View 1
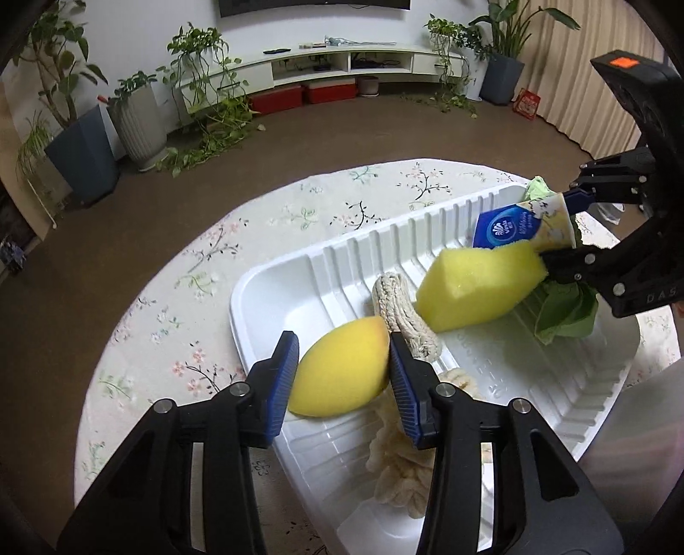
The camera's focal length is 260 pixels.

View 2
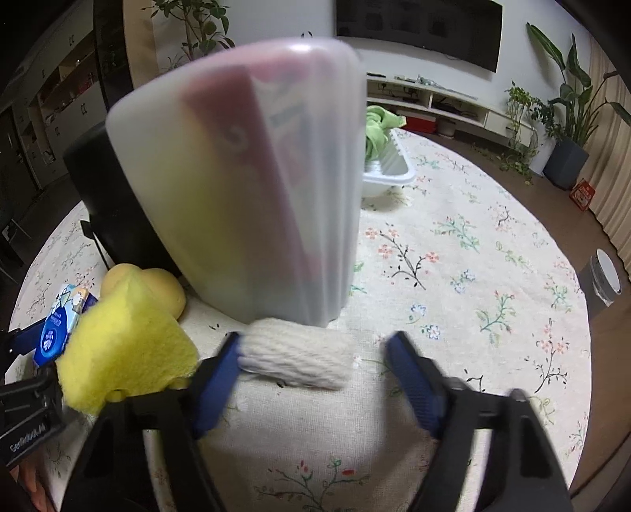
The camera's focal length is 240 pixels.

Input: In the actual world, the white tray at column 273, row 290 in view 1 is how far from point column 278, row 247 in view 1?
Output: 0.05 m
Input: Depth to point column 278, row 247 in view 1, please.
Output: 0.19 m
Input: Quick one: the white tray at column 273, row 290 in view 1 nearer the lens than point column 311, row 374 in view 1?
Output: No
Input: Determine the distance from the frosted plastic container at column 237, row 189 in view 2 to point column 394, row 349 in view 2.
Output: 0.09 m
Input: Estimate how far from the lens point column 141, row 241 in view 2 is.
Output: 0.12 m
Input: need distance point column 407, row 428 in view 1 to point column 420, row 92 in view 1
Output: 2.33 m
